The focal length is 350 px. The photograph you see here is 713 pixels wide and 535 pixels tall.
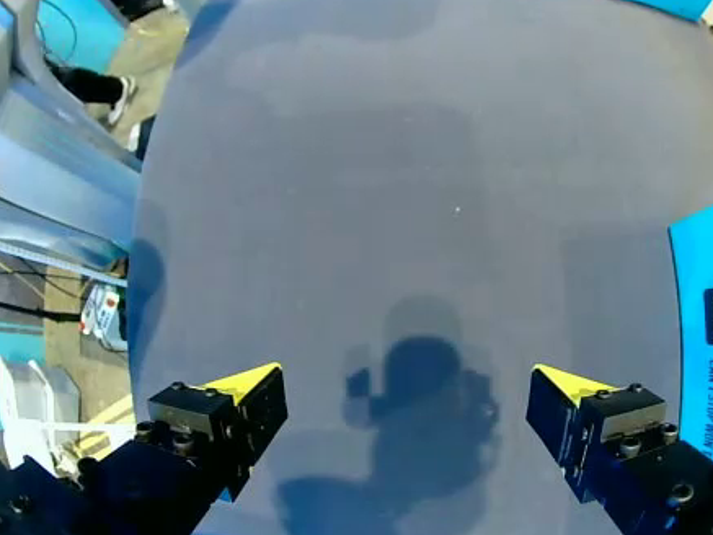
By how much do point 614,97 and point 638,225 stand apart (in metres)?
0.168

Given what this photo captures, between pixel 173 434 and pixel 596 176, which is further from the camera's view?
pixel 596 176

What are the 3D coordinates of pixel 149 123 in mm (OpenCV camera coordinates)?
(-732, -469, 947)

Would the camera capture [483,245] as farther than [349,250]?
No

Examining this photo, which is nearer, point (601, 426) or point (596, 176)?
point (601, 426)

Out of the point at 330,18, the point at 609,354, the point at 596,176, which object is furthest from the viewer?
the point at 330,18

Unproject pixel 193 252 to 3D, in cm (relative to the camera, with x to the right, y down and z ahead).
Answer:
(-18.6, -1.5, 35.9)

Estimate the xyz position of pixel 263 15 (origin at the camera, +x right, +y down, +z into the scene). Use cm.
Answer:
(-15.9, -37.7, 40.8)

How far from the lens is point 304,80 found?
0.367m

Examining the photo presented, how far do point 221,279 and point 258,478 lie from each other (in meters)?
0.216

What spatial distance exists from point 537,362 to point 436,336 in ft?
0.321

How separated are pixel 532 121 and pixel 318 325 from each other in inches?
11.94

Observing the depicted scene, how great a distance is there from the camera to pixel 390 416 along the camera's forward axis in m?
0.292

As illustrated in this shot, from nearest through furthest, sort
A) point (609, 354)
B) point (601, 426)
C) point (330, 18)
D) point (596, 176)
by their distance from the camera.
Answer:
point (601, 426) < point (609, 354) < point (596, 176) < point (330, 18)

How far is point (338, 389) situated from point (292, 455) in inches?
3.58

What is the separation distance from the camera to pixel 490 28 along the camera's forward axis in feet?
1.091

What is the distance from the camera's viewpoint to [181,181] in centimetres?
37.9

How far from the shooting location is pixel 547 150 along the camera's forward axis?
29.8 cm

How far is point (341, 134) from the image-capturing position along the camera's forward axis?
344 mm

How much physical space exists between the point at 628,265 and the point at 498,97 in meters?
0.229

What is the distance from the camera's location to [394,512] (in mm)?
276

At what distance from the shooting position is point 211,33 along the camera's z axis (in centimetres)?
42.5

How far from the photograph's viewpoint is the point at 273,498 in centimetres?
30.2
